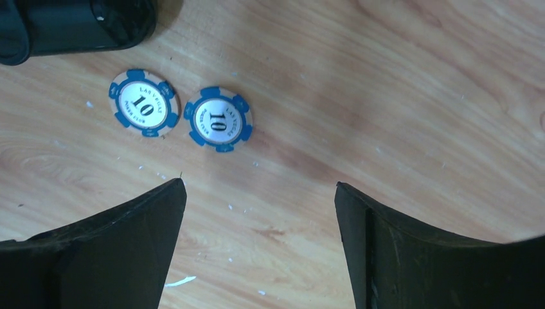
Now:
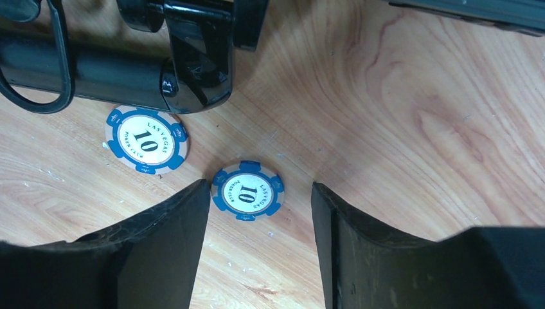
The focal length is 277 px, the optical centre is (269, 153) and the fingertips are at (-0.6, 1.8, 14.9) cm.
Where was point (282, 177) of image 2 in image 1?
[243, 96]
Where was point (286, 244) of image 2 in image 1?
[275, 172]
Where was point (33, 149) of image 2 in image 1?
[38, 122]
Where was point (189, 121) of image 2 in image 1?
[147, 62]
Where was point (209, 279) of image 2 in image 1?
[217, 227]
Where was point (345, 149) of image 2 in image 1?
[292, 50]
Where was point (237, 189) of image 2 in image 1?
[207, 118]
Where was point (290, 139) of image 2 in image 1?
[237, 54]
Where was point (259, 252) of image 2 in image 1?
[252, 188]
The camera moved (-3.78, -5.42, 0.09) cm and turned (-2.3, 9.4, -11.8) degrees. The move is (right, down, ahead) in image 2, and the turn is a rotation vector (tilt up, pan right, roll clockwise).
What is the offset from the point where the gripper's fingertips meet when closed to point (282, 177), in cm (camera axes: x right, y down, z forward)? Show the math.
Same point in image 1: (243, 96)
Lens distortion: small
Corrected for the turn = (243, 96) rotated by (2.3, -9.4, 11.8) degrees = (210, 74)
Disparity in y = 74 - 177 = -103 px
Pixels from centre = 74 - 153 = -79 px
Depth = (focal length * move down - pixels from centre * move ahead) / disparity = (277 * (-5.42) - (-79) * 0.09) / (-103) = (-1501.34 - (-7.11)) / (-103) = -1494.23 / (-103) = 14.5 cm
Right of the camera = (x - centre x) * depth / focal length = (282 - 269) * 14.5 / 277 = 0.7 cm
Down from the camera = (y - centre y) * depth / focal length = (177 - 153) * 14.5 / 277 = 1.3 cm
From the fingertips = (right, down, depth) - fingertips = (0.7, 1.3, 14.5) - (-0.6, 1.8, 14.9) = (1.3, -0.5, -0.4) cm
Between the fingers? yes
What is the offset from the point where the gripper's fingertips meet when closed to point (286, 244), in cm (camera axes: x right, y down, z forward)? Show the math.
Same point in image 1: (275, 172)
Lens distortion: small
Corrected for the turn = (275, 172) rotated by (2.3, -9.4, 11.8) degrees = (227, 157)
Disparity in y = 157 - 244 = -87 px
Pixels from centre = 157 - 153 = 4 px
Depth = (focal length * move down - pixels from centre * move ahead) / disparity = (277 * (-5.42) - 4 * 0.09) / (-87) = (-1501.34 - 0.36) / (-87) = -1501.7 / (-87) = 17.3 cm
Right of the camera = (x - centre x) * depth / focal length = (286 - 269) * 17.3 / 277 = 1.1 cm
Down from the camera = (y - centre y) * depth / focal length = (244 - 153) * 17.3 / 277 = 5.7 cm
From the fingertips = (right, down, depth) - fingertips = (1.1, 5.7, 17.3) - (-0.6, 1.8, 14.9) = (1.7, 3.9, 2.4) cm
Between the fingers? no
